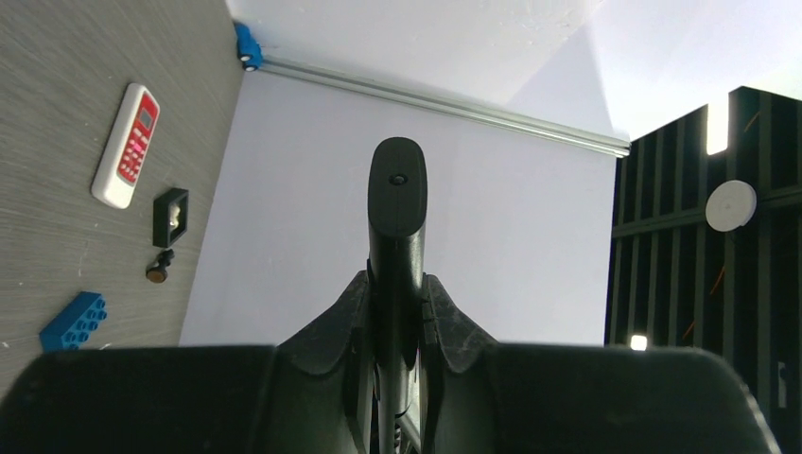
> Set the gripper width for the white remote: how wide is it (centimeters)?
~4.3cm.
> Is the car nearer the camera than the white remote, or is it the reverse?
The white remote.
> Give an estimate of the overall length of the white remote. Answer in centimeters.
~13.4cm.
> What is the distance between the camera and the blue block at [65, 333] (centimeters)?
~38.1cm.
